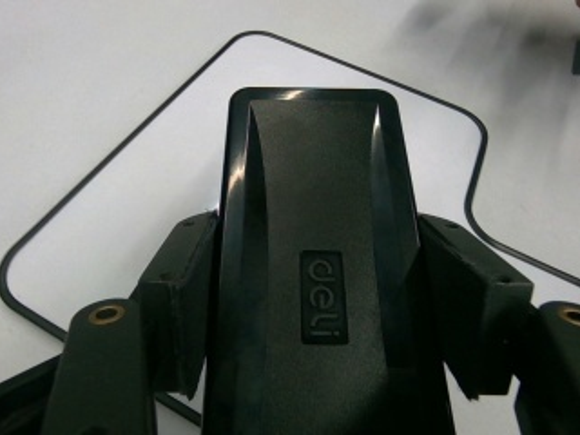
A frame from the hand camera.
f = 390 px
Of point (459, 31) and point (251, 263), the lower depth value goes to point (251, 263).
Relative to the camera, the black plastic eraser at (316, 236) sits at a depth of 8.2 centimeters.
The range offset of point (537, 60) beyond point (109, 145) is 7.6 centimeters.
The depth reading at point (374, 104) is 10.0 centimeters.
